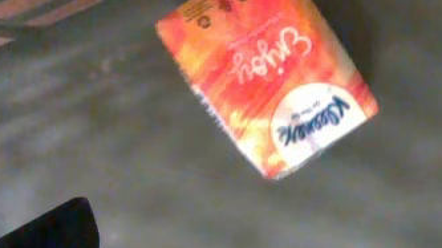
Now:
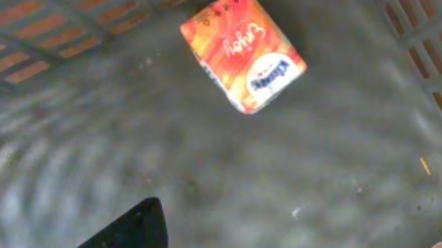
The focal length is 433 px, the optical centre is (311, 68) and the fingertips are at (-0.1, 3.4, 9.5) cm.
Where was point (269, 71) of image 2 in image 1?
[313, 113]
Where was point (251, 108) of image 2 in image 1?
[277, 170]
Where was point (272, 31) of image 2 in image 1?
[323, 43]
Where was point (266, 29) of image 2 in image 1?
[312, 41]
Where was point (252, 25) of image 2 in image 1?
[288, 31]
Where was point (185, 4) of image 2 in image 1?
out of view
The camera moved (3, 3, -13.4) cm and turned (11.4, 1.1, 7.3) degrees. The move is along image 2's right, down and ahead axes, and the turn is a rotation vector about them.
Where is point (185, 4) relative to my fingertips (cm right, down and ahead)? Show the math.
Match in image 1: out of view, so can't triangulate
Depth by eye ≈ 29.8 cm
Right of the camera = (x - centre x) · depth / focal length = (185 - 311) · 29.8 / 433 = -8.7 cm
Down from the camera = (y - centre y) · depth / focal length = (4 - 68) · 29.8 / 433 = -4.4 cm
Offset = (right, down, depth) - fingertips = (-8.7, -4.4, 29.8) - (-0.1, 3.4, 9.5) = (-8.6, -7.8, 20.3) cm
If I closed now, would that point be between the fingertips? no
